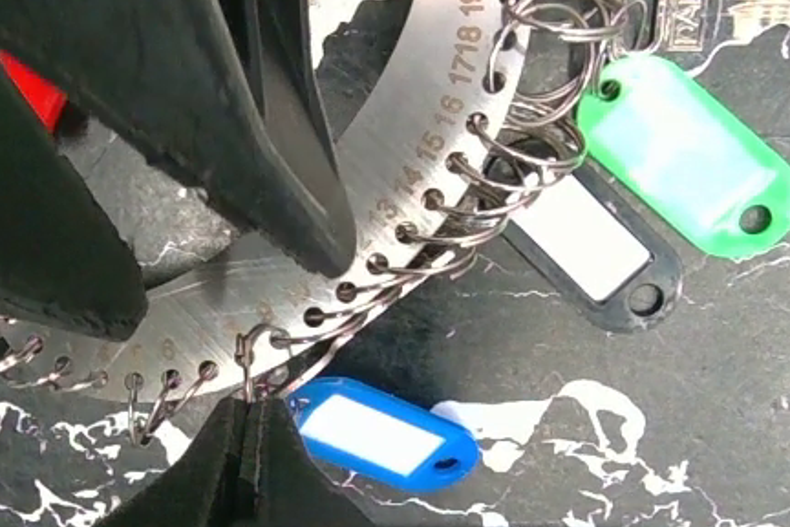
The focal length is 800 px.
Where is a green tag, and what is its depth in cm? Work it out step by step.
Location: (679, 149)
Edges: (600, 81), (781, 237)
Apparent size = √((781 − 600)² + (237 − 81)²) = 239 px
True size ≈ 4.7 cm
Distance from the camera = focal length × true size / apparent size = 800 × 4.7 / 239 = 15.7 cm
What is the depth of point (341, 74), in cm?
16.3
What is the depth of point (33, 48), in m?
0.06
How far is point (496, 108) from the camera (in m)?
0.15
